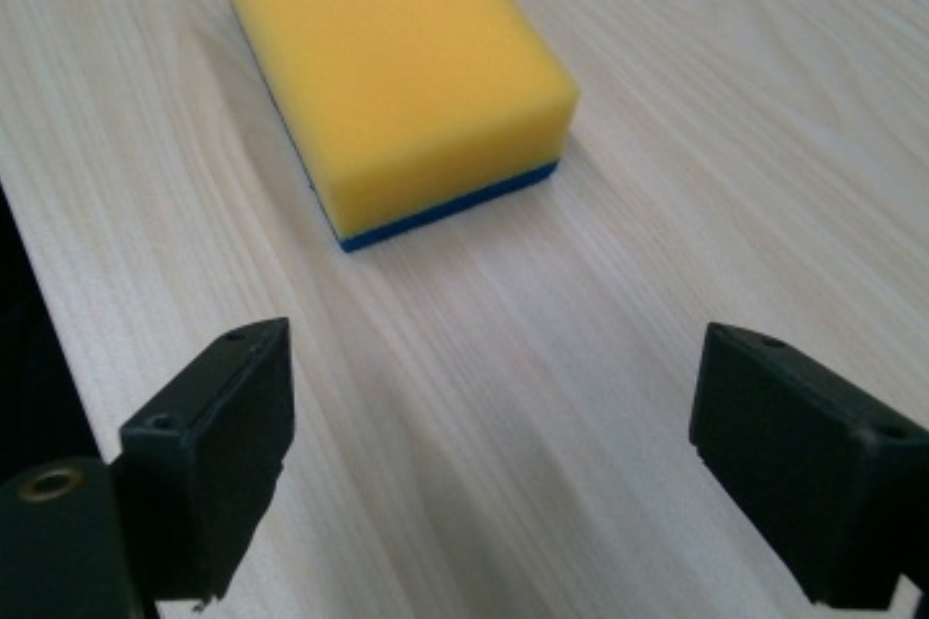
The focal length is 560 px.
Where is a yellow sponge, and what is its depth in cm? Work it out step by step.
Pixel: (421, 86)
Endpoints: (291, 127), (535, 35)
Span in the image = √((535 − 291)² + (127 − 35)²) = 261 px
Actual span ≈ 6.9 cm
Depth = focal length × actual span / span in the image = 560 × 6.9 / 261 = 14.8 cm
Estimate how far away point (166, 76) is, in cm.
18.3
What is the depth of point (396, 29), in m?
0.147
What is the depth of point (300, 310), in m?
0.153
